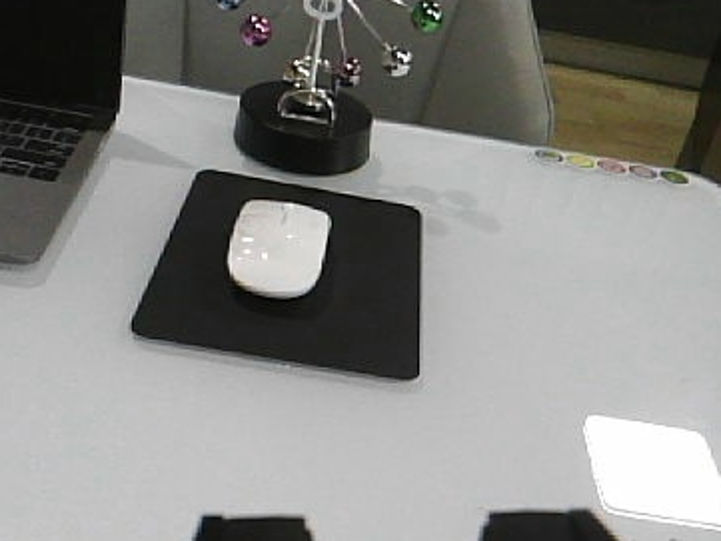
The 3D distance between the spot at 274,276 and the spot at 74,140 comes to 8.4 inches.
The spot at 506,434 lies at roughly 20.8 inches from the camera.
The image puts the spot at 330,212 at a depth of 27.4 inches.
Between the spot at 506,328 and the spot at 306,72, the distance is 10.2 inches.
Between the spot at 548,102 and the spot at 306,72, the object deeper in the scene is the spot at 548,102.
Seen from the camera, the spot at 506,328 lies at a depth of 24.2 inches.
The spot at 274,276 lies at roughly 22.9 inches from the camera.
